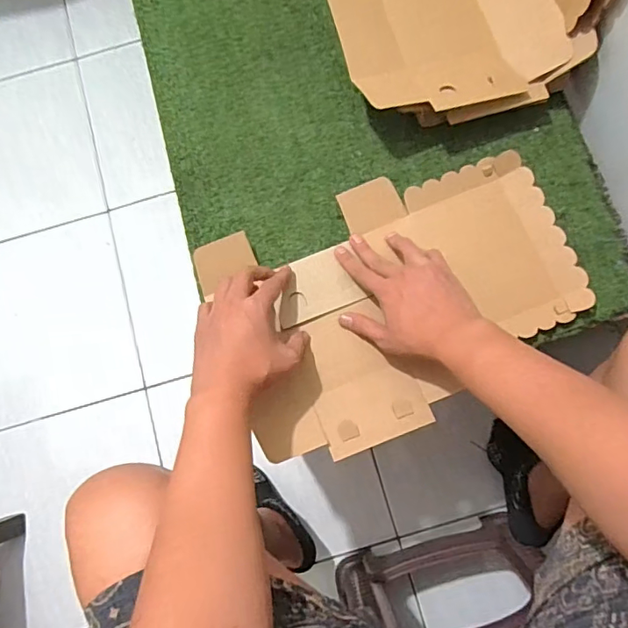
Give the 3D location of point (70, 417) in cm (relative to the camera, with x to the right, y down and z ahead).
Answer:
(-50.1, 21.2, 105.5)

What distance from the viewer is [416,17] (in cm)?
64.5

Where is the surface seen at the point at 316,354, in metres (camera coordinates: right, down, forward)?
(0.003, 0.048, 0.600)

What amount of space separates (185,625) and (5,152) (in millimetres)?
1193

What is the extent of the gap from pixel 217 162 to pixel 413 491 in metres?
0.688

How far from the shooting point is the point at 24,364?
109.4cm

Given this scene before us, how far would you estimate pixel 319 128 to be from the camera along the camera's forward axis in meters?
0.665

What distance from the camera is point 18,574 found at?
984 mm

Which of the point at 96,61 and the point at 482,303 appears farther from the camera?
the point at 96,61

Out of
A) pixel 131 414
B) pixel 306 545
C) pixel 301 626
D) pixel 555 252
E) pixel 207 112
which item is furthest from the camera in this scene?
pixel 131 414

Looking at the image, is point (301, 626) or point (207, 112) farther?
point (207, 112)

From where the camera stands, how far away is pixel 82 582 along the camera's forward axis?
0.426m

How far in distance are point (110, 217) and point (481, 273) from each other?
842 mm

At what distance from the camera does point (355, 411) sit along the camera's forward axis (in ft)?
1.907

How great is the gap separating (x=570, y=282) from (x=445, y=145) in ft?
0.743

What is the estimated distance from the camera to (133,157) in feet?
3.806

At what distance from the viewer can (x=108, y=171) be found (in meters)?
1.151

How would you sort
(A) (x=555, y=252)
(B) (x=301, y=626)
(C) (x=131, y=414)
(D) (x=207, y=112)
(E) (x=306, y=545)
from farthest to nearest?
(C) (x=131, y=414), (E) (x=306, y=545), (D) (x=207, y=112), (A) (x=555, y=252), (B) (x=301, y=626)

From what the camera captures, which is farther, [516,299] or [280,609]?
[516,299]

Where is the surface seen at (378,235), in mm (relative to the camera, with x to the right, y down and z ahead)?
(79, -96, 627)

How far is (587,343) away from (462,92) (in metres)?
0.326

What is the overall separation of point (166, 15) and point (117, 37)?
63.2cm

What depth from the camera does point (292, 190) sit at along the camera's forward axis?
0.647 m
